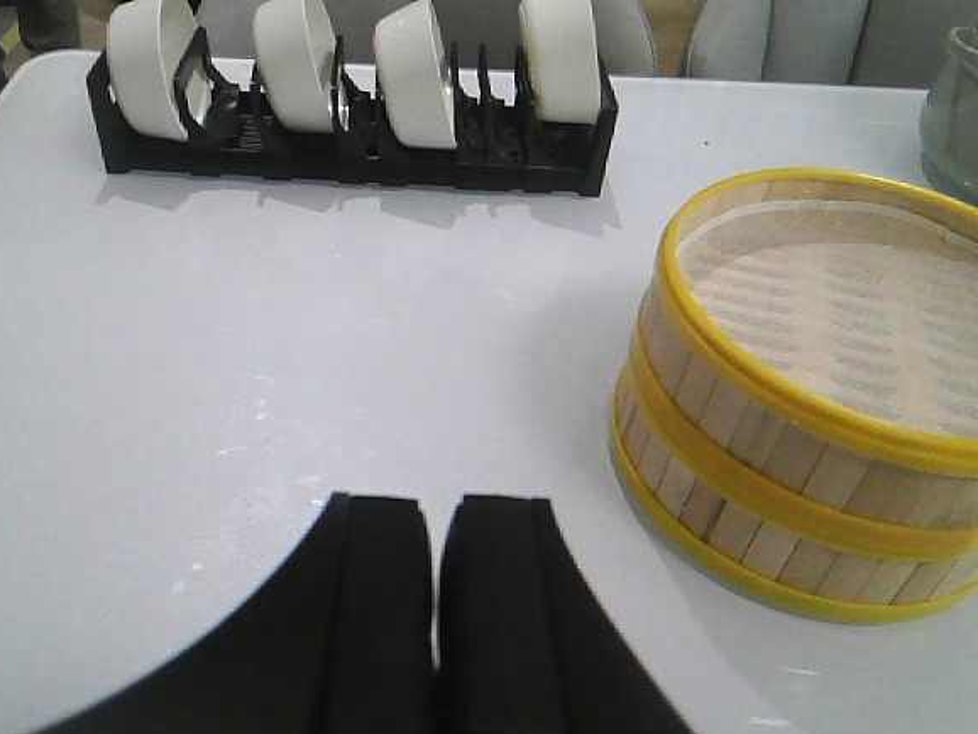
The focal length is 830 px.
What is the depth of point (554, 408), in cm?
51.0
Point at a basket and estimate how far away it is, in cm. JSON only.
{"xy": [796, 405], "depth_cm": 34.3}
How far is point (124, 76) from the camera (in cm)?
62.3
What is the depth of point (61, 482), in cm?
44.8
